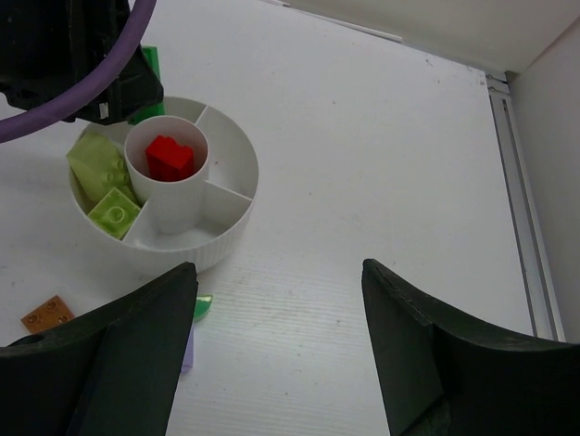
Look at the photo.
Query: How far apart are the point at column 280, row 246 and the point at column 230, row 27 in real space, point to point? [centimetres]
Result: The distance is about 33.6 centimeters.
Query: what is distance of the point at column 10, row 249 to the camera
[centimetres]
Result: Around 33.1 centimeters.
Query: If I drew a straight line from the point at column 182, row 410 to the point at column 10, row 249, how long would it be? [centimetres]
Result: roughly 21.3 centimeters
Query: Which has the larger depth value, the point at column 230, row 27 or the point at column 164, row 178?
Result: The farther one is the point at column 230, row 27.
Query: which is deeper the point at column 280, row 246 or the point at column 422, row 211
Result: It's the point at column 422, row 211.
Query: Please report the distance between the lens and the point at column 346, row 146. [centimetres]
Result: Roughly 47.6 centimeters from the viewpoint.
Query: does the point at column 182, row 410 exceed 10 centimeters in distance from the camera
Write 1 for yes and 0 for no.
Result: 1
